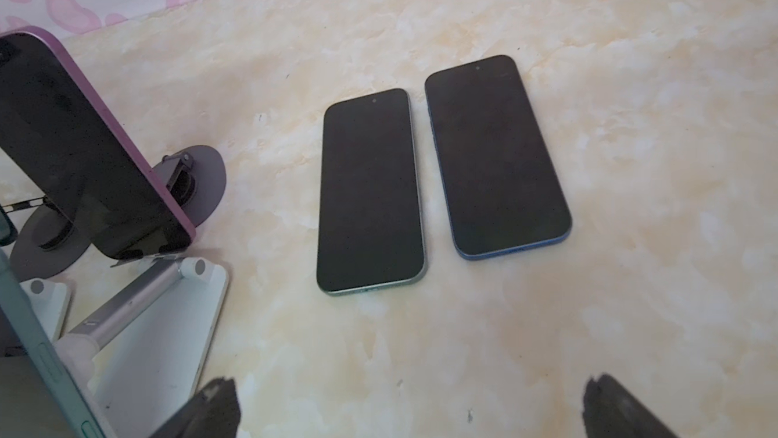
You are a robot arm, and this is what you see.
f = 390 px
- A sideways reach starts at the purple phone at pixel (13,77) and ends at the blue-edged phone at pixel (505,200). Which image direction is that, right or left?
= right
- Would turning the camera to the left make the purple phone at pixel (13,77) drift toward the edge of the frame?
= no
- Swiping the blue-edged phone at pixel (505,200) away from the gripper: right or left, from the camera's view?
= right
